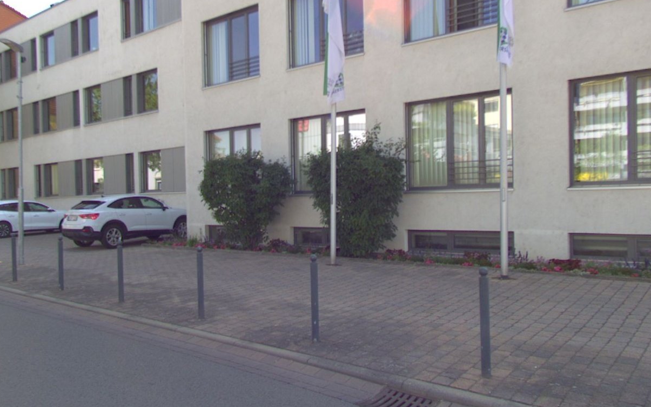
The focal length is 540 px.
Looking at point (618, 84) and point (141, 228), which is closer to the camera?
point (618, 84)

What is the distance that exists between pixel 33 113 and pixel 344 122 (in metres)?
21.8

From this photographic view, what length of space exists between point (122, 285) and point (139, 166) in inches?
556

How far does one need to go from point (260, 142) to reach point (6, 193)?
21888 millimetres

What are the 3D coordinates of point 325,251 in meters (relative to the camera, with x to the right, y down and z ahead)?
(-0.02, 1.05, 12.14)

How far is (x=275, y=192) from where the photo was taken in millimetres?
12832

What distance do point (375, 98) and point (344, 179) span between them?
258cm

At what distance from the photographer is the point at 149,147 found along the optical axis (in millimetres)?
21754

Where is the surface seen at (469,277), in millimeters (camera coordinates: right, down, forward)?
(2336, 1177, 9047)

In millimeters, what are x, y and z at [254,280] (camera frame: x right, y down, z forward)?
(-1248, 1317, 9359)

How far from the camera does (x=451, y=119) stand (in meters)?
11.8

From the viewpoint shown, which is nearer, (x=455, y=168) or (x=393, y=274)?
(x=393, y=274)

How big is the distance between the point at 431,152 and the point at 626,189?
13.2 feet

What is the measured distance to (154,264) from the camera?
39.3ft

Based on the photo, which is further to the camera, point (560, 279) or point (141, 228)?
point (141, 228)

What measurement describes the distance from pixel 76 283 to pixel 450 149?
26.3ft

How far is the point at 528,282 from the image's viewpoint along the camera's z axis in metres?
8.54

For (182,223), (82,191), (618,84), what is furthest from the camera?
(82,191)

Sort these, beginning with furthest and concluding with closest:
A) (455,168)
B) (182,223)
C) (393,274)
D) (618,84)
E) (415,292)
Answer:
(182,223) → (455,168) → (618,84) → (393,274) → (415,292)

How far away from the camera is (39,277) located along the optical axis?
10374 mm

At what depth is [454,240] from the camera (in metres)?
11.9

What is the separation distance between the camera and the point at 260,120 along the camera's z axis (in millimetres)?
14776

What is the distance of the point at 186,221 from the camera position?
1785 cm
